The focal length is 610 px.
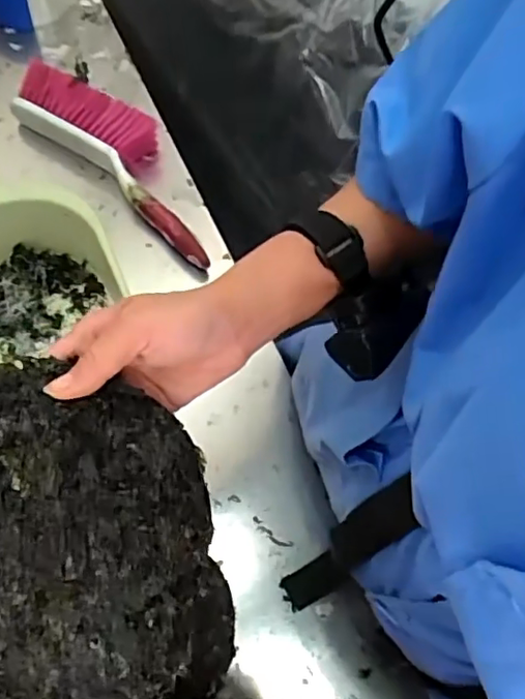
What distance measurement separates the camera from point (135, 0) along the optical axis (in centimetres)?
96.6

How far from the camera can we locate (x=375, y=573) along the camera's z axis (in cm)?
41.6

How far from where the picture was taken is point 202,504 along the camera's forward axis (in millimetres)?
329

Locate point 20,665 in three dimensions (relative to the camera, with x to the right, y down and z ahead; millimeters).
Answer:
(-117, 152, 273)

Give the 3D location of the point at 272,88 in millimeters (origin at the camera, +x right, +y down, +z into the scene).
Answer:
(5, -322, 793)

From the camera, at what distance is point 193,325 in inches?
12.56

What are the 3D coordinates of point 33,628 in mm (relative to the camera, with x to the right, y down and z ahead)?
(-113, 136, 280)

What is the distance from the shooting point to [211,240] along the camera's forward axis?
72.4 cm

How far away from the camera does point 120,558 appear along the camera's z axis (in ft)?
0.989

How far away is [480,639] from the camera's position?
0.861 ft

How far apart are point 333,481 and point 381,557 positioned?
0.088 meters

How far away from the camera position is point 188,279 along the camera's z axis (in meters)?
0.707

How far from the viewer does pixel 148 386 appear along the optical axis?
1.155ft
